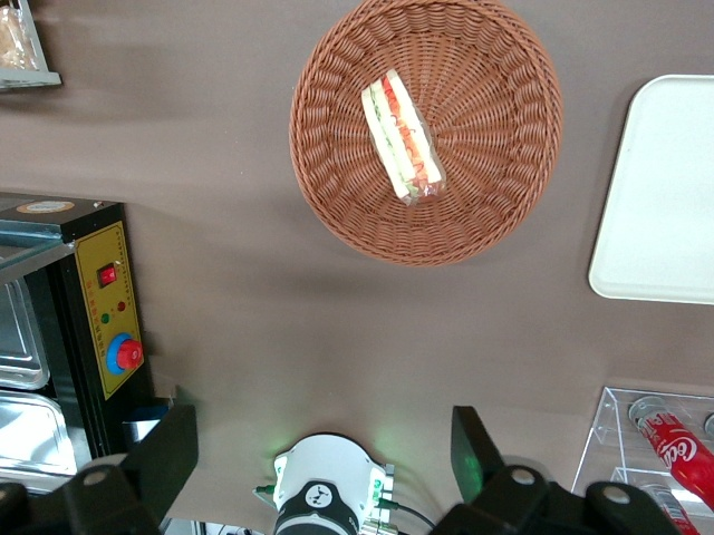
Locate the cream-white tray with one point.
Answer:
(669, 190)

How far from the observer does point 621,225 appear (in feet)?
1.752

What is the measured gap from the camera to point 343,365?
661 millimetres

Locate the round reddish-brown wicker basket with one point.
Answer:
(491, 134)

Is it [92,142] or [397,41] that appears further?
[92,142]

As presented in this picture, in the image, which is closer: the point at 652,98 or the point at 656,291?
the point at 652,98

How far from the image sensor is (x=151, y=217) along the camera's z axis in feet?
1.974

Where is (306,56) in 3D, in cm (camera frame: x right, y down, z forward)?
(-6.3, -25.3, 50.2)

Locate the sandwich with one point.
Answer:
(402, 136)

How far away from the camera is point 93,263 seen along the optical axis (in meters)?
0.543

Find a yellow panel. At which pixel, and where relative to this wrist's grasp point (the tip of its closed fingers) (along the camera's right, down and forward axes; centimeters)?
[107,323], offset (-33.0, 1.6, 42.0)

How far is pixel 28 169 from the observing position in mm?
594

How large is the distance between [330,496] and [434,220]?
407mm

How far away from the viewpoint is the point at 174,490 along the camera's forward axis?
0.131m

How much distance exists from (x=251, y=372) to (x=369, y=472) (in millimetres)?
246

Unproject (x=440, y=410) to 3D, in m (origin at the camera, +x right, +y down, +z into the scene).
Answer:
(0.125, 0.214, 0.673)

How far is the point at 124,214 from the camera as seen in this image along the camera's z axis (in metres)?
0.604

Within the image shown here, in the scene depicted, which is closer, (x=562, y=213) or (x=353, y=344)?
(x=562, y=213)

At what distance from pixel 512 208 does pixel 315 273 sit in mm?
273

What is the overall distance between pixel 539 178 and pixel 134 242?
0.544 metres

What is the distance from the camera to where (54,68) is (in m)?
0.538
